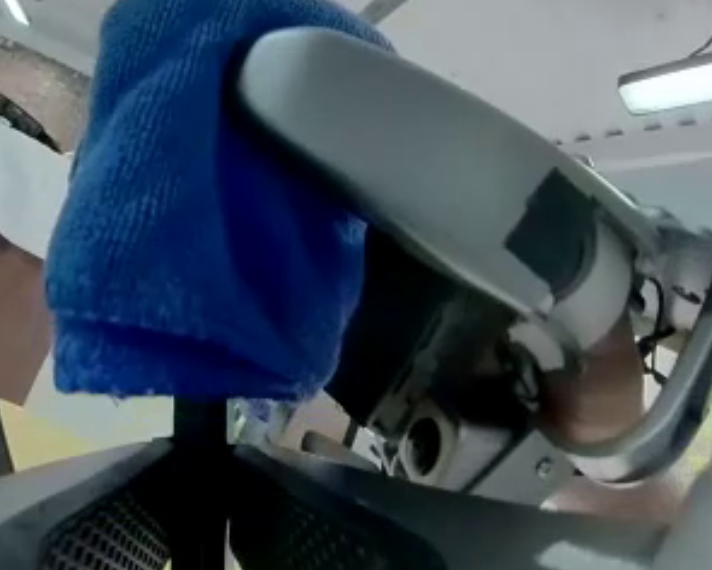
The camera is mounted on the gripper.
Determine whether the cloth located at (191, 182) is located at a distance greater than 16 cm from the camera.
No

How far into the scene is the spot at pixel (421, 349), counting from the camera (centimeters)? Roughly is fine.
Approx. 13 cm

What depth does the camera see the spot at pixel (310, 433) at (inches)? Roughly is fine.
Approx. 69 in

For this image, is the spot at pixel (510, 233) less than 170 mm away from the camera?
Yes

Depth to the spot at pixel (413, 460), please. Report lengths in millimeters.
Approx. 136 mm

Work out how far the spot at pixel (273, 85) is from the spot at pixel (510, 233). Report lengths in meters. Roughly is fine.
Approx. 0.06 m

